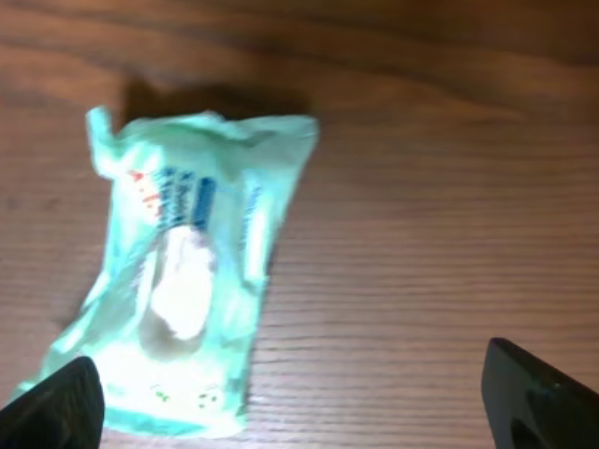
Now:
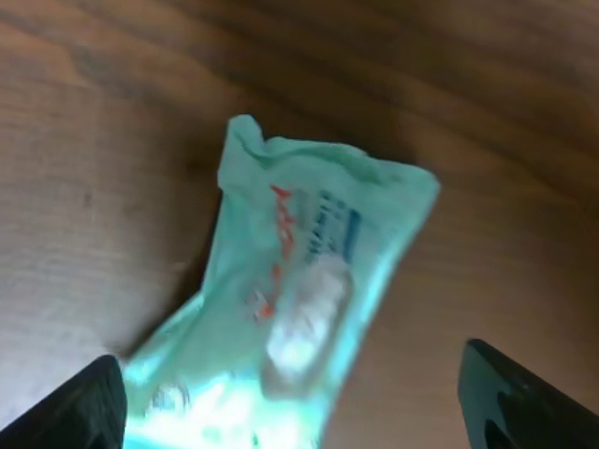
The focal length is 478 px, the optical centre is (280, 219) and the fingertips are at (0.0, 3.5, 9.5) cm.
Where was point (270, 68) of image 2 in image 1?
[141, 45]
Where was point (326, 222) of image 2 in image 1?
[171, 196]
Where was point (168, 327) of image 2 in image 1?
[86, 303]
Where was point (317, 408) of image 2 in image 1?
[216, 361]
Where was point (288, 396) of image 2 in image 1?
[181, 355]
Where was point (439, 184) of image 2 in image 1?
[321, 128]
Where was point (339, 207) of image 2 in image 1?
[186, 179]
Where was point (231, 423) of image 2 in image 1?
[131, 381]
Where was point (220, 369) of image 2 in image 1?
[111, 336]
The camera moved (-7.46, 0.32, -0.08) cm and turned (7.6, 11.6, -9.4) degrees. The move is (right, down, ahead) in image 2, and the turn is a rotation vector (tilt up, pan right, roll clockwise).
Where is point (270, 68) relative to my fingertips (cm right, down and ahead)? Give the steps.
Match in image 1: (141, 45)
Lens distortion: small
Without the rotation = (141, 45) rotated by (-7.6, -11.6, 9.4) degrees = (64, 75)
Disparity in x = 64 − 270 = -206 px
Pixels from centre = 64 − 280 = -216 px
Depth = (focal length × move right − pixels from centre × move ahead) / disparity = (478 × (-7.46) − (-216) × (-0.08)) / (-206) = (-3565.88 − 17.28) / (-206) = -3583.16 / (-206) = 17.4 cm
Right of the camera = (x − centre x) × depth / focal length = (270 − 280) × 17.4 / 478 = -0.4 cm
Down from the camera = (y − centre y) × depth / focal length = (68 − 219) × 17.4 / 478 = -5.5 cm
Offset = (right, down, depth) − fingertips = (-0.4, -5.5, 17.4) − (0.0, 3.5, 9.5) = (-0.4, -9.0, 7.9) cm
Would the fingertips close on that exact spot? no
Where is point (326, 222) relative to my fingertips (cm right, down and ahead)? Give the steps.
Match in image 1: (171, 196)
Lens distortion: small
Without the rotation = (171, 196) rotated by (-7.6, -11.6, 9.4) degrees = (63, 233)
Disparity in x = 63 − 326 = -263 px
Pixels from centre = 63 − 280 = -217 px
Depth = (focal length × move right − pixels from centre × move ahead) / disparity = (478 × (-7.46) − (-217) × (-0.08)) / (-263) = (-3565.88 − 17.36) / (-263) = -3583.24 / (-263) = 13.6 cm
Right of the camera = (x − centre x) × depth / focal length = (326 − 280) × 13.6 / 478 = 1.3 cm
Down from the camera = (y − centre y) × depth / focal length = (222 − 219) × 13.6 / 478 = 0.1 cm
Offset = (right, down, depth) − fingertips = (1.3, 0.1, 13.6) − (0.0, 3.5, 9.5) = (1.3, -3.4, 4.1) cm
Would the fingertips close on that exact spot? no
